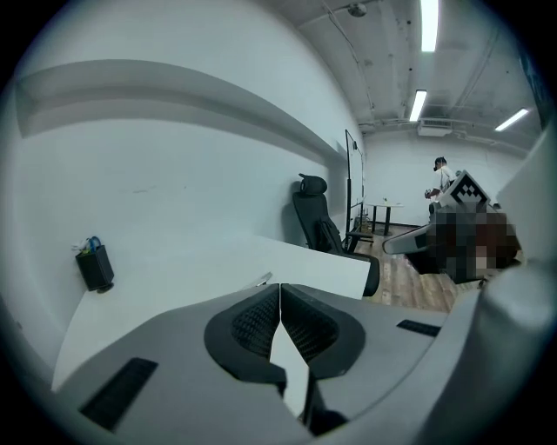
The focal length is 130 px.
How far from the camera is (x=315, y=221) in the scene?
1074mm

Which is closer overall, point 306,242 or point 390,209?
point 306,242

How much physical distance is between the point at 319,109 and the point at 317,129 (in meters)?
0.345

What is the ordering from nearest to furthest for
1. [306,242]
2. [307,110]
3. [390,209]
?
[307,110], [306,242], [390,209]

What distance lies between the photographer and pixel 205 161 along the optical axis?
1.801 feet

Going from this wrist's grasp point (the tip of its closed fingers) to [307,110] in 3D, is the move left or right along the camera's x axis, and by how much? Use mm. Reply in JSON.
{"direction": "right", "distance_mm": 231}

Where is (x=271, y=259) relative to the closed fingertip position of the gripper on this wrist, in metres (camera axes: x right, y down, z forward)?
(-0.037, 0.090, 0.376)

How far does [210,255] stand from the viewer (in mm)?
520

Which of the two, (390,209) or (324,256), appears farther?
(390,209)

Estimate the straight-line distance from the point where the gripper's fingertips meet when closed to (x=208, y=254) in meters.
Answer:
0.542

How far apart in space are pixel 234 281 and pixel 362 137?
18.577 feet

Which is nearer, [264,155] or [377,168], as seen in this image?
[264,155]

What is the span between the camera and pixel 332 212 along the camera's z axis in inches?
76.17

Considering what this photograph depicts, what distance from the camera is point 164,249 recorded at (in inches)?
17.59

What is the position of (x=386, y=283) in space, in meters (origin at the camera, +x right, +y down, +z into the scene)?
(1.346, 0.781, 1.289)

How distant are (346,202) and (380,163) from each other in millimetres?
2854

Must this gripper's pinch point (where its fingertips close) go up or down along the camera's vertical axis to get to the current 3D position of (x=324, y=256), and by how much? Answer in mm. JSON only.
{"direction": "down", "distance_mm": 84}

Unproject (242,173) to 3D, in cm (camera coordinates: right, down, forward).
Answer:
(-21.4, -28.0, 71.7)

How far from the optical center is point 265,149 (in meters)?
0.825

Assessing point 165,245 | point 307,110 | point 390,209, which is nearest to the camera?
point 165,245

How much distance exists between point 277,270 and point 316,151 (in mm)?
1451

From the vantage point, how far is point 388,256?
1887 mm

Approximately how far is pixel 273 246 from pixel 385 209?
14.204ft

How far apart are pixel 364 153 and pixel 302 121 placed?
4533 millimetres

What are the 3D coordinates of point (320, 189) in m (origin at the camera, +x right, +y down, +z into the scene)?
(0.383, -0.298, 1.176)

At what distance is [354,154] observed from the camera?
165.6 cm

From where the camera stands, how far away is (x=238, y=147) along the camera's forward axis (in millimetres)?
672
